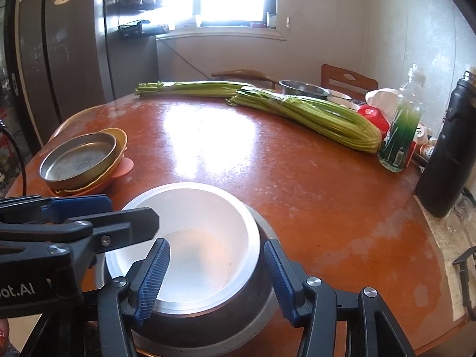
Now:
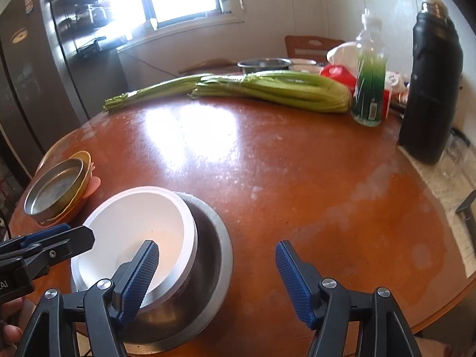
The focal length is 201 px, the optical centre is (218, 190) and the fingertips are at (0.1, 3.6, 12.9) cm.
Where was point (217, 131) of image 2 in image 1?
[255, 143]
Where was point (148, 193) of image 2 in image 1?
[206, 191]
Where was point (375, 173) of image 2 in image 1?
[393, 215]
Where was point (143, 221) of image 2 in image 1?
[190, 219]
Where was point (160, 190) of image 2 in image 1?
[220, 191]
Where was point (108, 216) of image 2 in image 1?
[155, 205]
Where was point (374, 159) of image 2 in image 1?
[393, 203]
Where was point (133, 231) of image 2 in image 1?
[176, 226]
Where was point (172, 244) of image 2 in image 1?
[211, 247]
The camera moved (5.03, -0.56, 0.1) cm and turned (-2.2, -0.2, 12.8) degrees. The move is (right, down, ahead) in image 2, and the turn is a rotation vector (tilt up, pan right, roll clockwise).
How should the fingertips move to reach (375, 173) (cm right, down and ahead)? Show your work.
In image 1: (393, 215)
Lens distortion: too large to triangulate
Depth ≈ 21.4 cm
Right of the camera ≈ 21.5 cm
Down from the camera ≈ -2.3 cm
Offset = (right, down, depth) − fingertips = (21.5, -2.3, 21.4) − (0.1, 3.6, 12.9) = (21.4, -5.9, 8.5) cm
Would closing now pinch that exact spot? no
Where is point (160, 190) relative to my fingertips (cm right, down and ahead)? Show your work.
In image 1: (220, 191)
Lens distortion: small
Without the rotation = (220, 191) rotated by (2.2, 0.2, -12.8) degrees = (220, 183)
Disparity in x = 220 − 160 = 60 px
Pixels from centre = 220 − 218 = 2 px
Depth = (focal length × move right − pixels from centre × move ahead) / disparity = (201 × 5.03 − 2 × 0.1) / 60 = (1011.03 − 0.2) / 60 = 1010.83 / 60 = 16.8 cm
Right of the camera ≈ -5.0 cm
Down from the camera ≈ 0.0 cm
Offset = (right, down, depth) − fingertips = (-5.0, 0.0, 16.8) − (0.1, 3.6, 12.9) = (-5.1, -3.6, 3.9) cm
Would closing now pinch that exact spot? no
